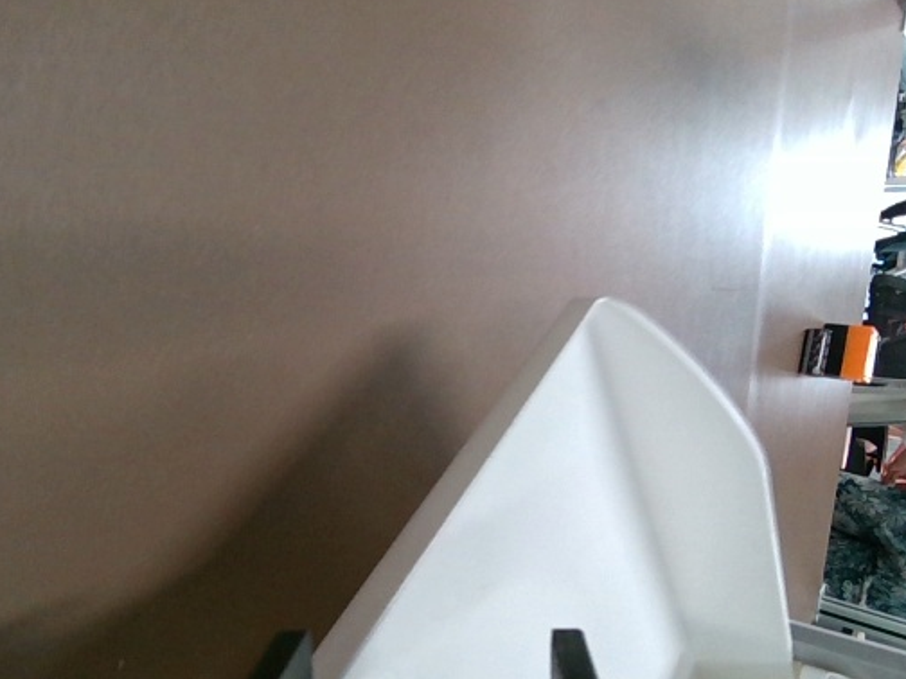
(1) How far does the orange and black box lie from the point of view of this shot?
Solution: approximately 38.8 inches
